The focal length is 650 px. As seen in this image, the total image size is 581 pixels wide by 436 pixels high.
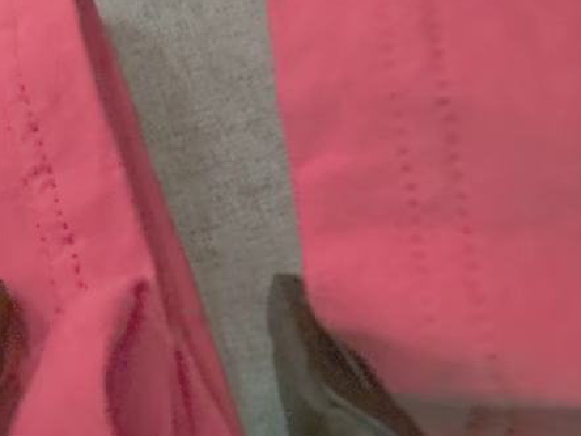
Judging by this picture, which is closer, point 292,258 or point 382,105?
point 382,105

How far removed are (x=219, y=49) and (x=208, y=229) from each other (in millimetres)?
41

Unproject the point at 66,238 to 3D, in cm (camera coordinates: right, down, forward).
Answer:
(-3.4, 0.3, 9.6)

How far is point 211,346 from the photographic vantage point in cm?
9.7

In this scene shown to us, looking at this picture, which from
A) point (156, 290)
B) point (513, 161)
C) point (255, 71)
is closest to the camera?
point (513, 161)

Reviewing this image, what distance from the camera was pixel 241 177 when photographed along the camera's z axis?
0.114 metres

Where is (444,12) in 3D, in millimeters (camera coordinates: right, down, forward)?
(17, -23, 80)

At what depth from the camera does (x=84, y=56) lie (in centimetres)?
10.5

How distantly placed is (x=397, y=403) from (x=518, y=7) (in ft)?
0.156

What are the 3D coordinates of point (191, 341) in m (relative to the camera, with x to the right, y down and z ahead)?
(-0.015, 0.019, 0.096)

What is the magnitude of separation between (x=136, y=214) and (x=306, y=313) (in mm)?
29

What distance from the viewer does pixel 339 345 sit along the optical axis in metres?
0.088

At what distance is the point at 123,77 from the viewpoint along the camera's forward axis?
0.125 metres

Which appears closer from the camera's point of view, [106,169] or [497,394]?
[497,394]

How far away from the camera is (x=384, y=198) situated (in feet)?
0.250

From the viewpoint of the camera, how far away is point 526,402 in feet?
0.249

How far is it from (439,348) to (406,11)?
0.039 metres

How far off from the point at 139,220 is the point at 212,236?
15mm

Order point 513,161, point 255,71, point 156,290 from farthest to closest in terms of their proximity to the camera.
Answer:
point 255,71, point 156,290, point 513,161

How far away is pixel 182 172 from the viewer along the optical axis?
115 millimetres

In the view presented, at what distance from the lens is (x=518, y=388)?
0.075m

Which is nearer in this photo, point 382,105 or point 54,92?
point 382,105
